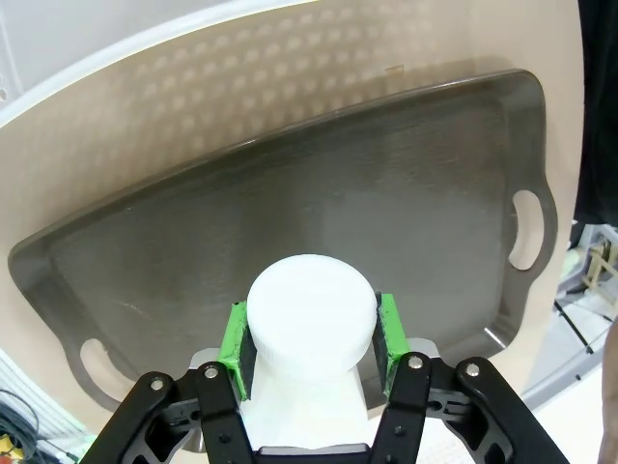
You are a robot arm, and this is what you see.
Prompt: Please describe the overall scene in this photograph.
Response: A gripper with black arms and green-lined fingertips is positioned around a smooth white object with a rounded top. Behind it, a large dark tray with cut-out handles lies on a beige surface. Cables and other items are partly visible around the edges of the view.

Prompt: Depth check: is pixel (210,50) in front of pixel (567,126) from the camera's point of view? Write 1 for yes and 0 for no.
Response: 1

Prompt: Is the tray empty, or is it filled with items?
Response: The tray appears to be empty.

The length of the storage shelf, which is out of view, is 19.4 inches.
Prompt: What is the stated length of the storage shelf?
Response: The stated length of the storage shelf is 19.4 inches.

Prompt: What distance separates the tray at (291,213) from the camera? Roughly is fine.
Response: 225 millimetres

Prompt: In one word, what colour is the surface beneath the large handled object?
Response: Beige

